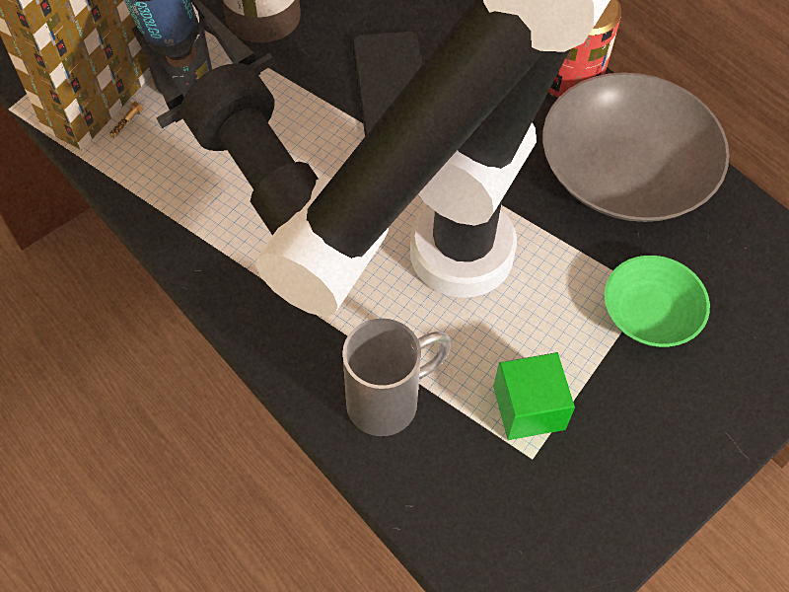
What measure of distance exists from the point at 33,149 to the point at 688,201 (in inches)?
48.51

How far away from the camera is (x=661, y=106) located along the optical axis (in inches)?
42.95

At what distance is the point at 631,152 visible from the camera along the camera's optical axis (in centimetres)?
108.4

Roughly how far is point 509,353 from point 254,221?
29.4 centimetres

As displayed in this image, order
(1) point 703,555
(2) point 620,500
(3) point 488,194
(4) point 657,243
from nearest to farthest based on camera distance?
(3) point 488,194, (2) point 620,500, (4) point 657,243, (1) point 703,555

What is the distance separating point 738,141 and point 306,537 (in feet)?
3.042

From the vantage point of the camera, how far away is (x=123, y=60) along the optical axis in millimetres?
1073

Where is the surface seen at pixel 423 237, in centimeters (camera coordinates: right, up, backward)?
(2.9, 5.7, -98.9)

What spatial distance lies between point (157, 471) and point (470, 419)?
0.966 metres

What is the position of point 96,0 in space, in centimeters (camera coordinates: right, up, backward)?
(-29.2, 28.9, -98.7)

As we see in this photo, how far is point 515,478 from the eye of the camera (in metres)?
0.906

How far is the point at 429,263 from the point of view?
974 mm

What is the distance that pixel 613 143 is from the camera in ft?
3.576

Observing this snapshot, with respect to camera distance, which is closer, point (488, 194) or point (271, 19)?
point (488, 194)

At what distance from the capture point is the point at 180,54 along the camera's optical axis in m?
0.980

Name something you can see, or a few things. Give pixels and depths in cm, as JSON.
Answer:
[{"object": "bowl", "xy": [635, 147], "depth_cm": 108.8}]

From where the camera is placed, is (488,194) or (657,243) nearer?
(488,194)

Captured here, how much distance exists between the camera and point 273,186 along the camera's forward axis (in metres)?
0.846
